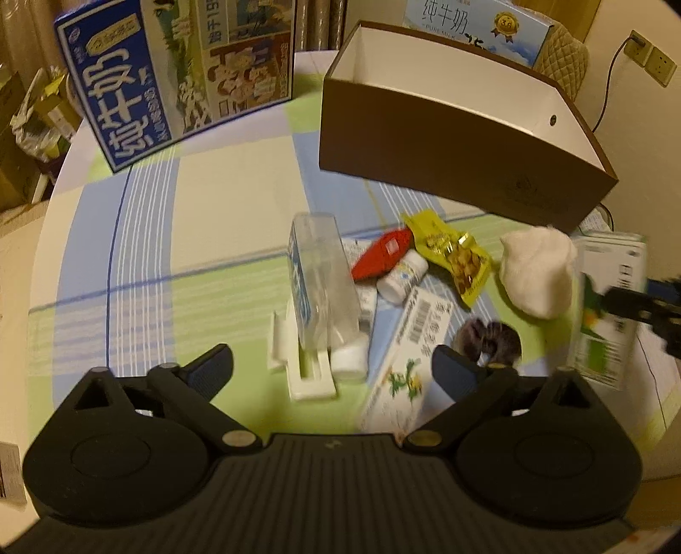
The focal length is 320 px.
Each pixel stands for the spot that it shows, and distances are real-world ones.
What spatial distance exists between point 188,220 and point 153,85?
17.2cm

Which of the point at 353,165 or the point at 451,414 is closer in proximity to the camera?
the point at 451,414

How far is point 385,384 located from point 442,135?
230 millimetres

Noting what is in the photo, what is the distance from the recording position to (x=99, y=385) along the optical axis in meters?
0.072

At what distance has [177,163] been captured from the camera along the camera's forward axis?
346mm

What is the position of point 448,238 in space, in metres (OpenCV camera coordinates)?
(0.112, -0.030, 0.292)

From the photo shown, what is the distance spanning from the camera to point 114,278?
266 millimetres

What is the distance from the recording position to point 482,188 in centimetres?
31.7

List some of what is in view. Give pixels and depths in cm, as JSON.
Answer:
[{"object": "table", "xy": [238, 204], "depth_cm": 32.0}]

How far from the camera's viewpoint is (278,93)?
1.317 feet

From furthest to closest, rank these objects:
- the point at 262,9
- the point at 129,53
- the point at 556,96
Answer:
the point at 556,96
the point at 262,9
the point at 129,53

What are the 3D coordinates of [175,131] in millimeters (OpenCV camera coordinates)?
(-203, -180, 345)

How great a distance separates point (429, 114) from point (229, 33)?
24.9 centimetres

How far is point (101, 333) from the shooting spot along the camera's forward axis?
0.237 m

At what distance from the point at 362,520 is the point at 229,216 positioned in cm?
31.0

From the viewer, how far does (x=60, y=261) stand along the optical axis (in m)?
0.264

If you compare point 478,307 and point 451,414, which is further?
point 478,307

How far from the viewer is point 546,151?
24.7 centimetres
